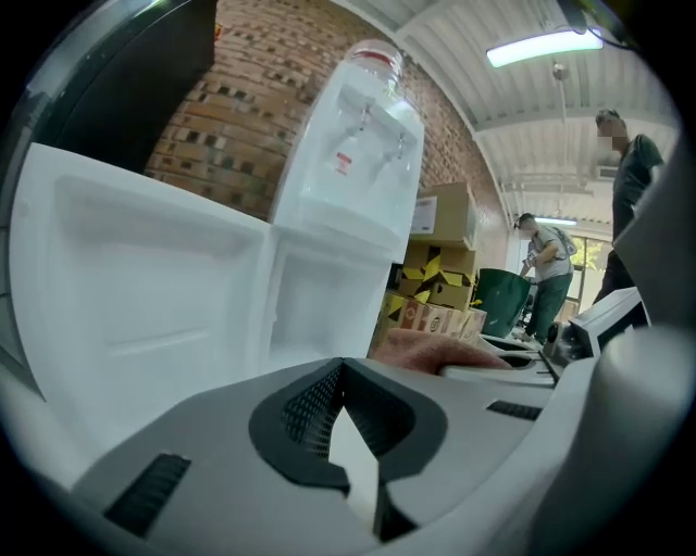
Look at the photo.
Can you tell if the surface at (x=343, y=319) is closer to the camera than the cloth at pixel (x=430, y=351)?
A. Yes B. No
B
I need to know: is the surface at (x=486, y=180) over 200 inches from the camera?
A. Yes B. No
B
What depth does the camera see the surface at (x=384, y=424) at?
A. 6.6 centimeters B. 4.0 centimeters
A
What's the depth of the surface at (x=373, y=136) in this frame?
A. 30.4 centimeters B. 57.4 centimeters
A
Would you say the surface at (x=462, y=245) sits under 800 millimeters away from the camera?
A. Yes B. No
A
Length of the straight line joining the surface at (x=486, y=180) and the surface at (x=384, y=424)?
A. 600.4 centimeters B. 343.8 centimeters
B
